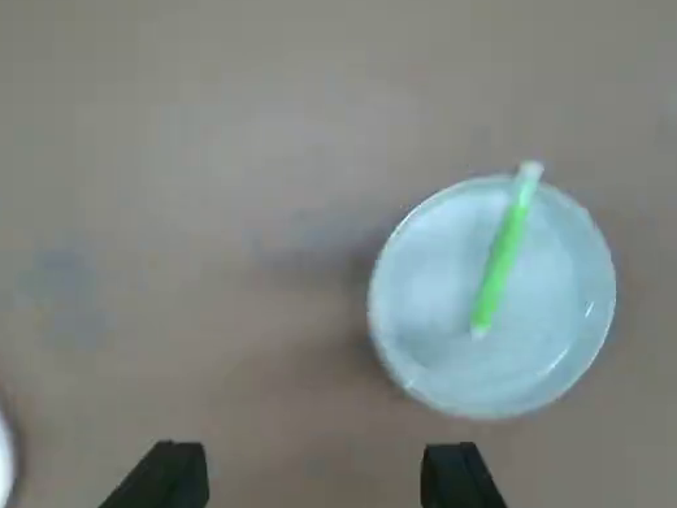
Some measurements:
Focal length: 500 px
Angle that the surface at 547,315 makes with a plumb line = 87°
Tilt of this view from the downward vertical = 5°
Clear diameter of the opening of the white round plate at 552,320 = 17.6 centimeters
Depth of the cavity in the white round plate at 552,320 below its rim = 1.4 centimeters
